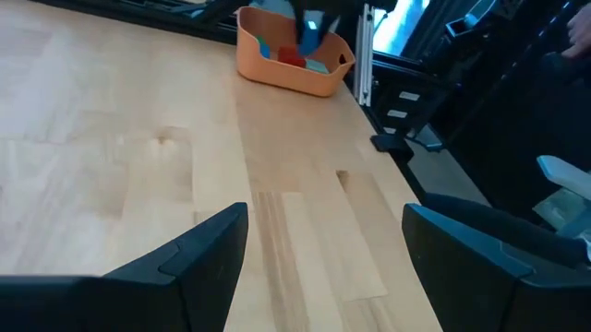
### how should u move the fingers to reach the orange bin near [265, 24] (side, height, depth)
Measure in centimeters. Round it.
6 cm to the left; 10 cm up; 37 cm forward

